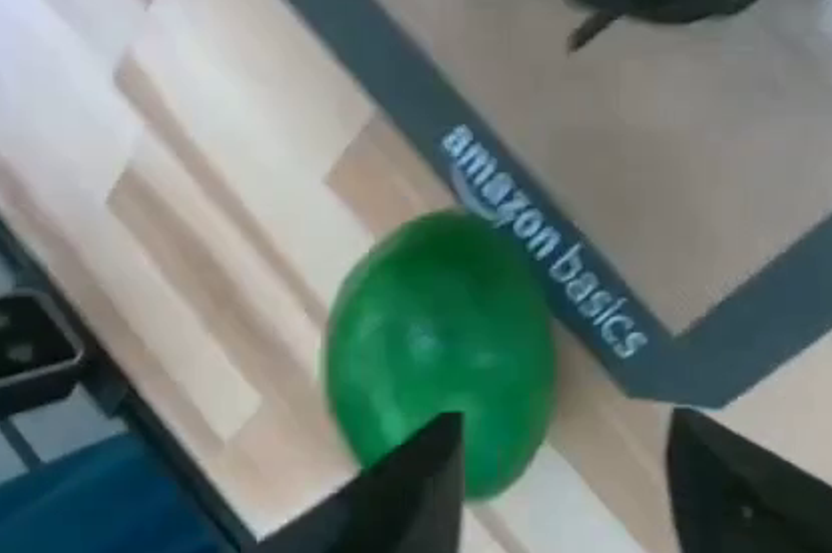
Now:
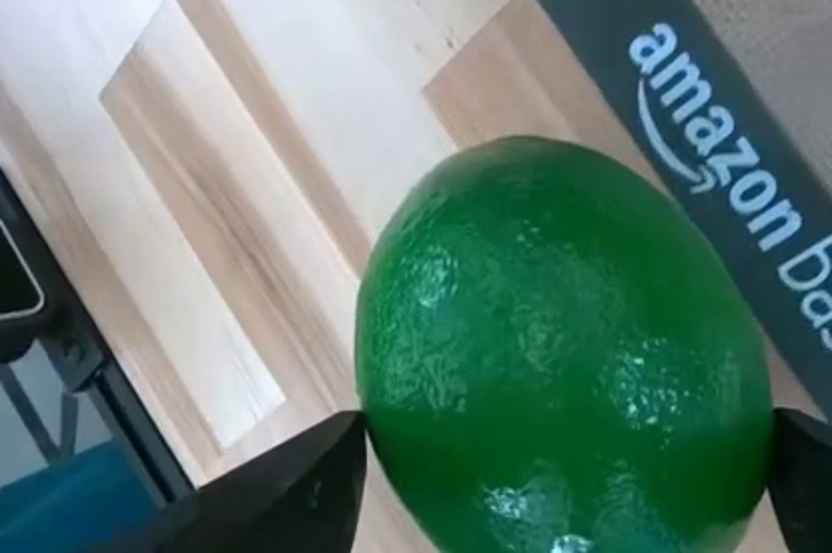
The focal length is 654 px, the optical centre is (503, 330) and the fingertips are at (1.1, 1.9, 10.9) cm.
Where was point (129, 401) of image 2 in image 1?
[148, 416]
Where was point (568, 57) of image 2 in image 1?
[409, 149]
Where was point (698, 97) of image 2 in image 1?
[489, 168]
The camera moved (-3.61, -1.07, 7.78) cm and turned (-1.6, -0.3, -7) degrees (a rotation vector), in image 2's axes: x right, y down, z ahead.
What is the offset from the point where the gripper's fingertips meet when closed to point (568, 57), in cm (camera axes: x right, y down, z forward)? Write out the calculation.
In image 1: (409, 149)
Lens distortion: small
Corrected for the turn = (409, 149) rotated by (1.6, 0.3, 7) degrees = (436, 119)
Shift in x = 436 - 568 = -132 px
Pixels from centre = 436 - 503 = -67 px
Depth = (focal length · move right - pixels from centre · move ahead) / shift = (654 · (-3.61) - (-67) · 7.78) / (-132) = (-2360.94 - (-521.26)) / (-132) = -1839.68 / (-132) = 13.9 cm
Right of the camera = (x - centre x) · depth / focal length = (568 - 503) · 13.9 / 654 = 1.4 cm
Down from the camera = (y - centre y) · depth / focal length = (57 - 330) · 13.9 / 654 = -5.8 cm
From the fingertips = (right, down, depth) - fingertips = (1.4, -5.8, 13.9) - (1.1, 1.9, 10.9) = (0.3, -7.7, 3.0) cm
Between the fingers? no
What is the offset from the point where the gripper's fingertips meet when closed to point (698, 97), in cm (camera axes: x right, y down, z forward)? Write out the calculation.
In image 1: (489, 168)
Lens distortion: small
Corrected for the turn = (489, 168) rotated by (1.6, 0.3, 7) degrees = (513, 148)
Shift in x = 513 - 698 = -185 px
Pixels from centre = 513 - 503 = 10 px
Depth = (focal length · move right - pixels from centre · move ahead) / shift = (654 · (-3.61) - 10 · 7.78) / (-185) = (-2360.94 - 77.8) / (-185) = -2438.74 / (-185) = 13.2 cm
Right of the camera = (x - centre x) · depth / focal length = (698 - 503) · 13.2 / 654 = 3.9 cm
Down from the camera = (y - centre y) · depth / focal length = (97 - 330) · 13.2 / 654 = -4.7 cm
From the fingertips = (right, down, depth) - fingertips = (3.9, -4.7, 13.2) - (1.1, 1.9, 10.9) = (2.8, -6.6, 2.3) cm
Between the fingers? no
